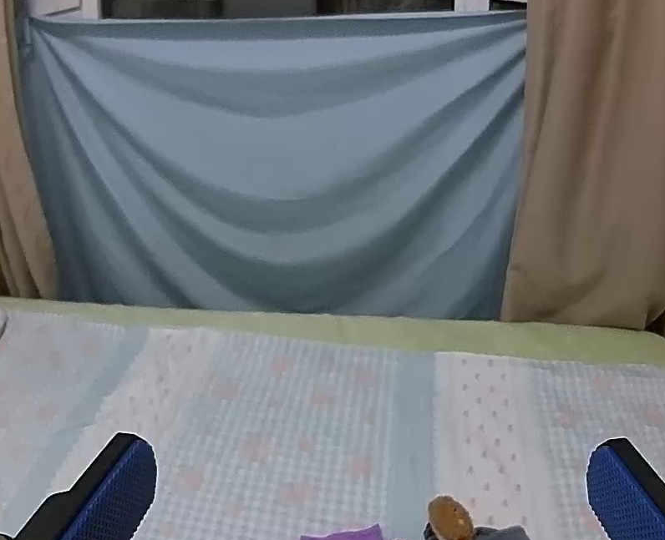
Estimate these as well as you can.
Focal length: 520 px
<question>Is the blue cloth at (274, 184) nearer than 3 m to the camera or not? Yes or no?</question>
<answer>Yes</answer>
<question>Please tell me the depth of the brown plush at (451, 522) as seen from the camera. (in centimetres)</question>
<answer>~56.0 cm</answer>
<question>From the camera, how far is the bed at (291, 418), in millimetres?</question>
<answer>~832 mm</answer>
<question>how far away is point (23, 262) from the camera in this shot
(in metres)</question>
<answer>~1.247 m</answer>
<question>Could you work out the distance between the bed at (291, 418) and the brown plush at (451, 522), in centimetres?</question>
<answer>~35.0 cm</answer>
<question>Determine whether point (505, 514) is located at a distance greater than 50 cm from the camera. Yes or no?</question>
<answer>Yes</answer>
